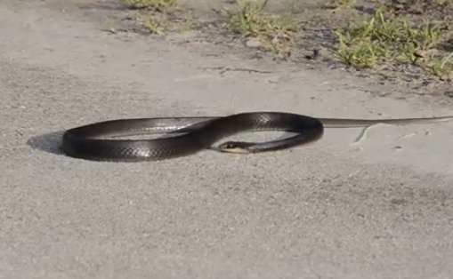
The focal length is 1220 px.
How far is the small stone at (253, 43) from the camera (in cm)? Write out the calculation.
Opposite edges: (245, 42), (262, 43)
Real size ≈ 11.8 cm
Size in the image = sqrt((262 - 245)^2 + (43 - 42)^2) = 17 px
Distance = focal length * real size / size in the image = 1220 * 11.8 / 17 = 846.8 cm
